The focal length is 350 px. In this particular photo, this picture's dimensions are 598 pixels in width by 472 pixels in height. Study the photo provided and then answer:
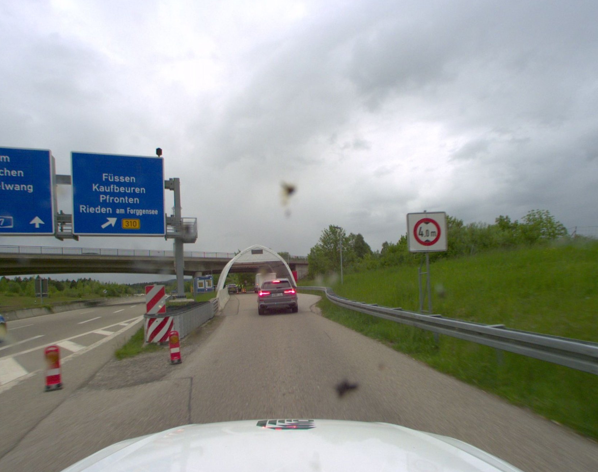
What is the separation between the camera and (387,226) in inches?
375

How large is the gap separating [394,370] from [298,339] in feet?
13.5

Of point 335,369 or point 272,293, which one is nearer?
point 335,369

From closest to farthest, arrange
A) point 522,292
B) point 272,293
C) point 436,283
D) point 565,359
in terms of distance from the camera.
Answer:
1. point 565,359
2. point 522,292
3. point 436,283
4. point 272,293

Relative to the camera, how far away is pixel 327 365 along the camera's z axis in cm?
630

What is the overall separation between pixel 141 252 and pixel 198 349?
5243cm

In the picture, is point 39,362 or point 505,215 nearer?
point 39,362

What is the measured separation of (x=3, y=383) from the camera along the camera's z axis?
5963 millimetres

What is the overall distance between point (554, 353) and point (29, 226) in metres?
24.7

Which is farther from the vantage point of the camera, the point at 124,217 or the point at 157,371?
the point at 124,217

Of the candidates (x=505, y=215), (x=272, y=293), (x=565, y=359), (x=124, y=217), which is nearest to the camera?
(x=565, y=359)

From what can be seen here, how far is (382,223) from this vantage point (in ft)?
31.8

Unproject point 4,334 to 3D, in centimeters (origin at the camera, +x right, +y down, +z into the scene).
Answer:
(-1154, 376, 1279)

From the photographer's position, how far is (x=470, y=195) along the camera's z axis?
29.7ft

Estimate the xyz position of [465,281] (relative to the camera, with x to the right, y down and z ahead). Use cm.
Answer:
(587, 161, 1264)

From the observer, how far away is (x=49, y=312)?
3682cm

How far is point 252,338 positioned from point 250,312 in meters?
9.45

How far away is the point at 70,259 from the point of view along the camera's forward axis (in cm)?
4903

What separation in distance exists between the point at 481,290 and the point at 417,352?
208 inches

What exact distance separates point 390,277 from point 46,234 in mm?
21501

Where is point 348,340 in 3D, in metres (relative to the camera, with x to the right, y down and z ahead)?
(1.24, 2.62, 8.72)

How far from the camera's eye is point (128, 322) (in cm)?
1866

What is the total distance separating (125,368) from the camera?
22.9ft
